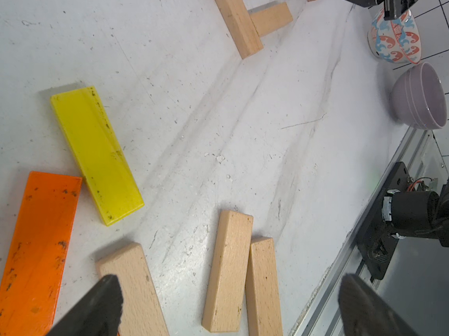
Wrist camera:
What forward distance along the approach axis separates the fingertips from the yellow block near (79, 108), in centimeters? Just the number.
10.6
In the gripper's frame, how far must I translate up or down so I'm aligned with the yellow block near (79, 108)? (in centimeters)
up by 2.3
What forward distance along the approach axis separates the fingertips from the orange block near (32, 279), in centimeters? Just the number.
3.8
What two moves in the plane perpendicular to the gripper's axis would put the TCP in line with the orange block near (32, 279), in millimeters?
left by 110, down by 48
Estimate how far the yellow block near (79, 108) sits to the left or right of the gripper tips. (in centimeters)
left by 9.8
